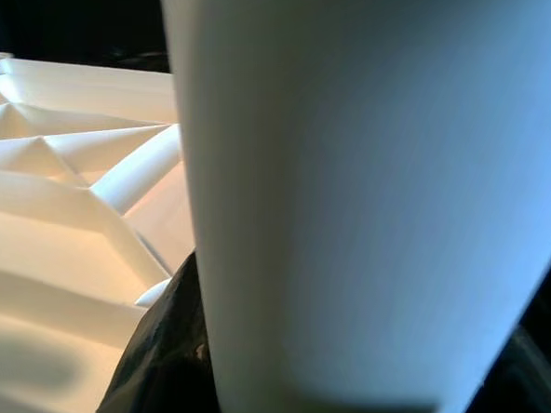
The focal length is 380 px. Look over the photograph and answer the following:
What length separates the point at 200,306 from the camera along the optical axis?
2.58 inches

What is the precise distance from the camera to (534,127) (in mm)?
46

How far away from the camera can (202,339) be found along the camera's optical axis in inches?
2.40

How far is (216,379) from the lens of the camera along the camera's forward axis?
0.202 feet

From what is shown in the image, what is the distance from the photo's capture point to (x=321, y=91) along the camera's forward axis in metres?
0.04

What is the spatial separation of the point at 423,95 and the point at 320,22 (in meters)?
0.01

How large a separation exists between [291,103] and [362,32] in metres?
0.01

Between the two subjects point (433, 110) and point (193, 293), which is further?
point (193, 293)

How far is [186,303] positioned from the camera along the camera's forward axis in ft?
0.21

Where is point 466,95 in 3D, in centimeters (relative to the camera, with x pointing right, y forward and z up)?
(2.3, 4.4, 1.3)

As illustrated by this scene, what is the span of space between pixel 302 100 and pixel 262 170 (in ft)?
0.03

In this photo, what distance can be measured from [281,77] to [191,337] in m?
0.04

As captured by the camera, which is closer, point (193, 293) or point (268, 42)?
point (268, 42)

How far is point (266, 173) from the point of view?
0.05 m

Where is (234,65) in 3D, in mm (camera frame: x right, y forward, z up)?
(-5, 46, 17)

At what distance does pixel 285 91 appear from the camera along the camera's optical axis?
4.4 cm

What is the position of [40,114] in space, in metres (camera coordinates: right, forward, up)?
(-0.183, 0.295, 0.072)

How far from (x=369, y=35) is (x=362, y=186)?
0.057 feet

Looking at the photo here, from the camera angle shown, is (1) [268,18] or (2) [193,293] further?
(2) [193,293]

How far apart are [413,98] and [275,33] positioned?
0.69 inches

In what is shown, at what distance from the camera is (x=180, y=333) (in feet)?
0.20
